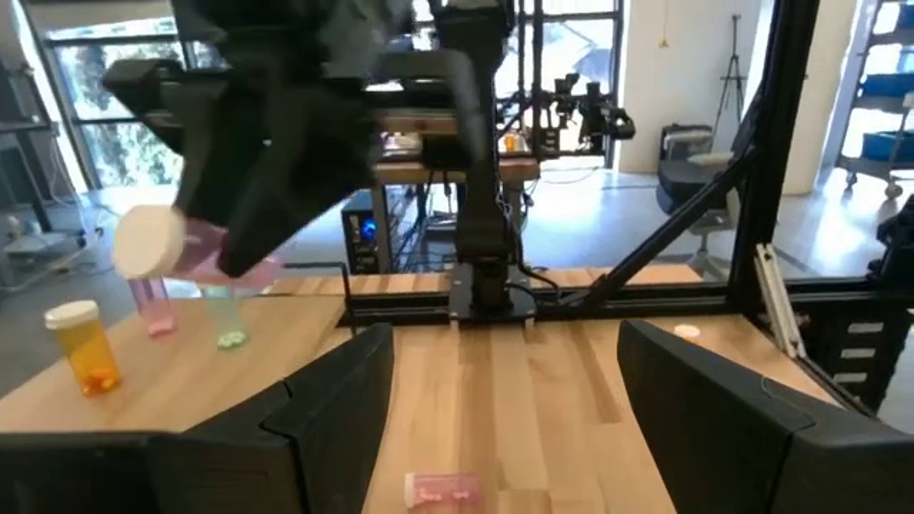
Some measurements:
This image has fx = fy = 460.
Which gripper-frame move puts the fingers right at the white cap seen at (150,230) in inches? 4.9 inches left, 0.3 inches up and 2.5 inches forward
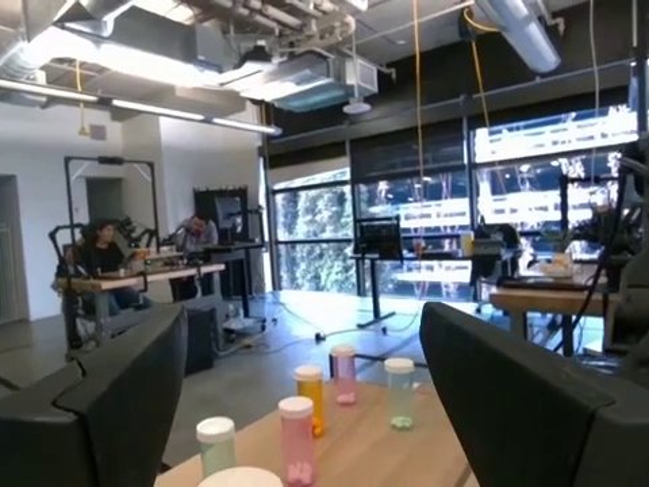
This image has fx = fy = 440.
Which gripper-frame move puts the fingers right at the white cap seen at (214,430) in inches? 1.7 inches left, 6.5 inches down and 5.6 inches forward
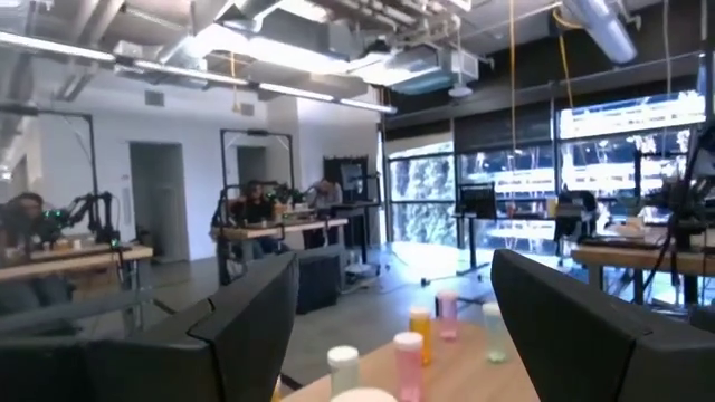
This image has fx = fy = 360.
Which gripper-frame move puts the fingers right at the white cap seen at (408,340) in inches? 1.3 inches right, 7.0 inches down and 7.0 inches forward
